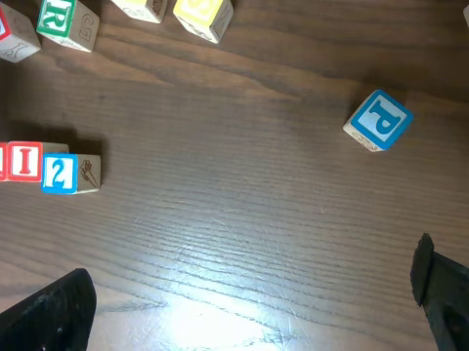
[request] Checking alignment with the green-printed cube at (68,22): does the arm go left or right?
[reply] left
[request] How far should you strafe to line up with the yellow cube at (203,15)? Report lengths in m.
[reply] left by 0.031
[request] Determine the axial distance between the fingertips and the green-printed cube at (68,22). Report lengths in m.
[reply] 0.186
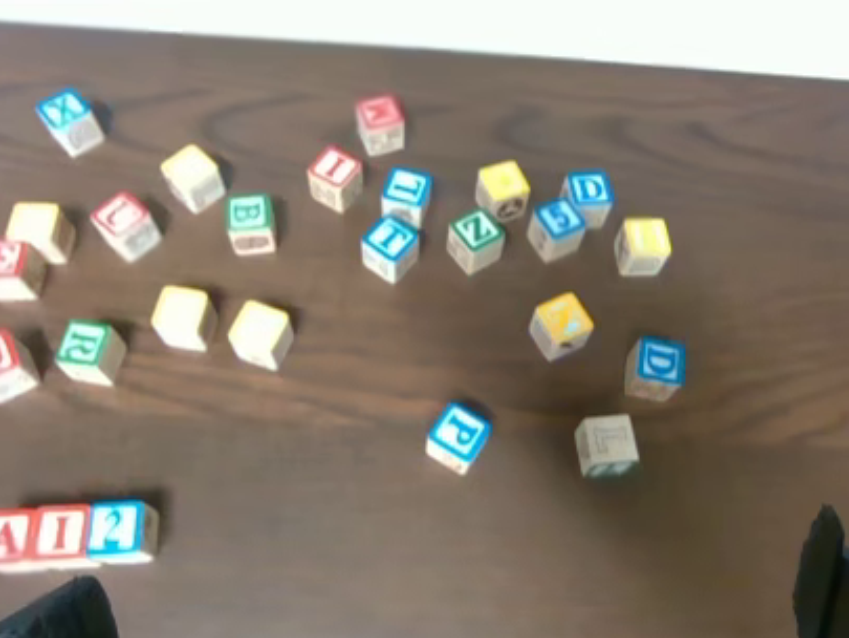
[request] Checking alignment with the yellow cube at (504,187): does the arm go left or right?
[reply] right
[request] How far should you strafe to line up with the green-printed cube at (89,355)? Report lengths in m.
[reply] left by 0.226
[request] Determine the axial distance between the fingertips and the yellow cube at (504,187). Report lengths in m.
[reply] 0.441
